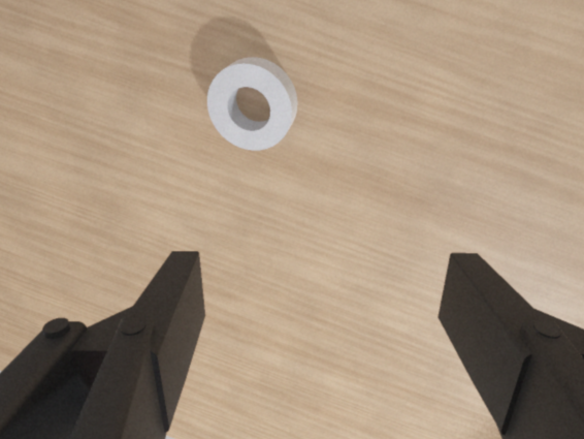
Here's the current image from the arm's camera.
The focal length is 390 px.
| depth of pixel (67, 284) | 477 mm |
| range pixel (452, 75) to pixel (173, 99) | 203 mm |
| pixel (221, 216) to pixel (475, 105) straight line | 224 mm |
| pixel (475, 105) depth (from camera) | 259 mm |
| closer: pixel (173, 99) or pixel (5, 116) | Pixel (173, 99) |
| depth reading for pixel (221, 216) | 362 mm |
